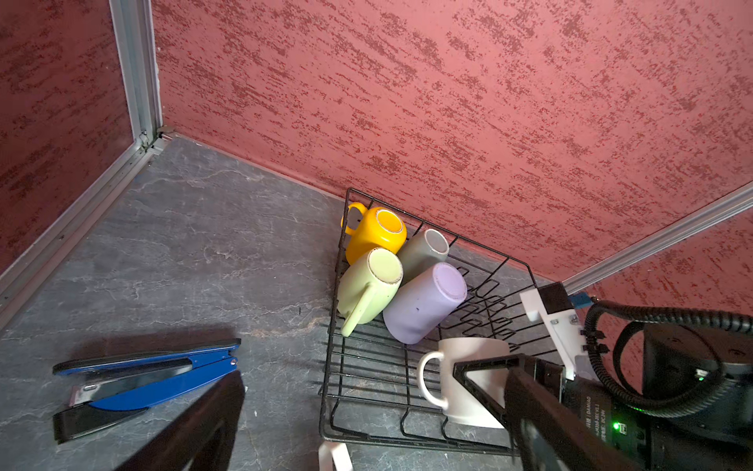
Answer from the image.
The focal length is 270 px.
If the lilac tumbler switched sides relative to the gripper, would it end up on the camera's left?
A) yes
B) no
A) yes
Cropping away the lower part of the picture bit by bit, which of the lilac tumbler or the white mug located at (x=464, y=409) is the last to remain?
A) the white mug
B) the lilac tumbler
B) the lilac tumbler
